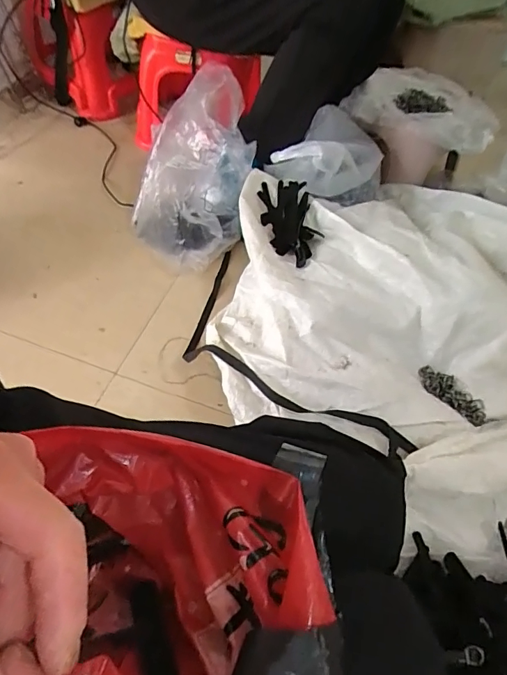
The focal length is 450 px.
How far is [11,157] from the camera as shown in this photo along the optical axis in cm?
110.8

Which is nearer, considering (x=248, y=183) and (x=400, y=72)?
(x=248, y=183)

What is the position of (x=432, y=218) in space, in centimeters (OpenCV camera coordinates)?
(32.7, -21.8, 81.6)

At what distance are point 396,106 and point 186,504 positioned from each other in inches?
40.12

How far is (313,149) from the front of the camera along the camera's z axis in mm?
863

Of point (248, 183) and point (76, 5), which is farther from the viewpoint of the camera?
point (76, 5)

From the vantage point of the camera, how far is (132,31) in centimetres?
104.0

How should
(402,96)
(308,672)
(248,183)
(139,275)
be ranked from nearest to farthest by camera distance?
(308,672), (248,183), (139,275), (402,96)

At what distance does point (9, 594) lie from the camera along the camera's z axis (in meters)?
0.15

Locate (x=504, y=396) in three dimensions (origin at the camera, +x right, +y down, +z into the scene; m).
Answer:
(0.364, 0.085, 0.647)

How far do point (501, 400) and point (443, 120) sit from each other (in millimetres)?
644

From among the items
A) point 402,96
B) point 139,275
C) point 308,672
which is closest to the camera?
point 308,672

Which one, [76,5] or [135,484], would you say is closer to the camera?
[135,484]

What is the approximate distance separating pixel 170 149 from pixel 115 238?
0.742 ft

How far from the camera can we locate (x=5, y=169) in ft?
3.56

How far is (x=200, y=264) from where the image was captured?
908 mm

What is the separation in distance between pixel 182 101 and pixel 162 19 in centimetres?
17.8

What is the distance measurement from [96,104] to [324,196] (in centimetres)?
72.8

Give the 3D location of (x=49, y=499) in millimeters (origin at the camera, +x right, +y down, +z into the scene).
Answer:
(-69, 55, 151)

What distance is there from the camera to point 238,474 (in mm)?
266

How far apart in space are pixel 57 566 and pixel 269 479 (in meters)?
0.13

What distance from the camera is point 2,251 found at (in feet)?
3.16

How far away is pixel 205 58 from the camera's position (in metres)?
1.00
